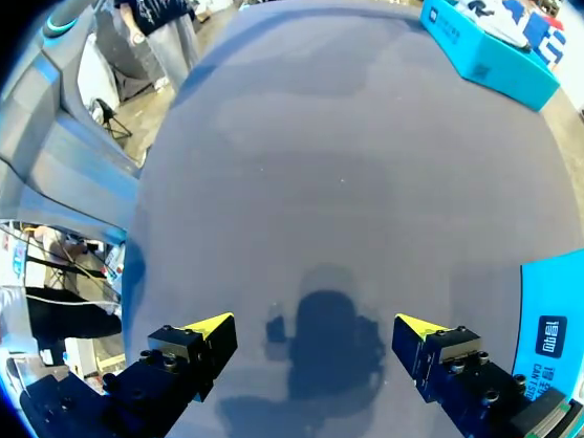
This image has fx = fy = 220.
distance camera the point at (x=166, y=304)
(Unit: cm) Round it. Just the number.
26
farther from camera: the point at (x=225, y=335) than the point at (x=228, y=118)? Answer yes or no.
no
depth of the point at (x=427, y=390)
(Unit: cm) Round it. Just the number.
6
How far away does the point at (x=254, y=235) sit from the point where this was shot (cm)? Round it. Just the number.
27
Give me the range from the camera to the point at (x=370, y=221). (Unit: cm) Round it. Just the number.
25
